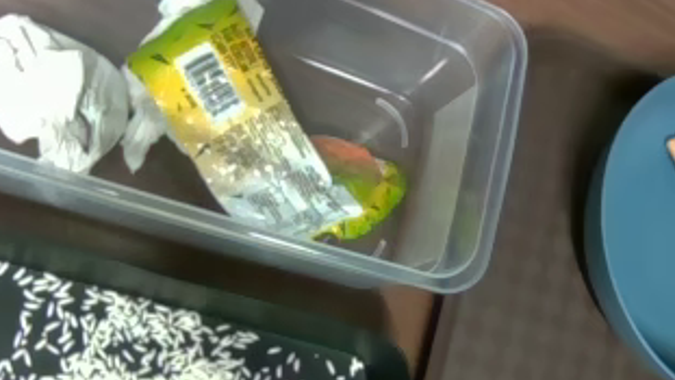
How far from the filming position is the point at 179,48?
0.325 meters

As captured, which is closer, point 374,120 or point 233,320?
point 233,320

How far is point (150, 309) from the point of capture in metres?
0.343

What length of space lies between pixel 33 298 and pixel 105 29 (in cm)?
13.7

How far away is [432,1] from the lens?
323mm

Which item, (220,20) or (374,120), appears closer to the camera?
(220,20)

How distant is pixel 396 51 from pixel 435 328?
0.488 ft

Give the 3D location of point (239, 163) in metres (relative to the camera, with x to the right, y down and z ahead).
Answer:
(-0.044, -0.011, 0.331)

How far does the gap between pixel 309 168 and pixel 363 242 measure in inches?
2.49

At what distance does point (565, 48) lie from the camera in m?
0.446

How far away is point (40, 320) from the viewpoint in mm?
331

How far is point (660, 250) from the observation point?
1.398 feet

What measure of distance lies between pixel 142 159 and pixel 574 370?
26.2 centimetres

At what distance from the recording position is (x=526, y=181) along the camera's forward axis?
0.415m

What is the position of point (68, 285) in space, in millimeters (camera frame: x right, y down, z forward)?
(-124, 45, 337)

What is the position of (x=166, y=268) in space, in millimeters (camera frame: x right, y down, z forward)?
(-82, 39, 350)

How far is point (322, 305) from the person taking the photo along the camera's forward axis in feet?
1.197

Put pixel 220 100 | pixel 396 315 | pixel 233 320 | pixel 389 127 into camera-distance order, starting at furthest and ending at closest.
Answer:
1. pixel 389 127
2. pixel 396 315
3. pixel 233 320
4. pixel 220 100

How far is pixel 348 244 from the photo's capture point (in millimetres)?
374

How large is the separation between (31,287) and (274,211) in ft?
0.379

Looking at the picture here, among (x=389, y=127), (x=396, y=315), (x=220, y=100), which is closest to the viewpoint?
(x=220, y=100)

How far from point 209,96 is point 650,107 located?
0.872 feet

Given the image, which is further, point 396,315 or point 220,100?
point 396,315
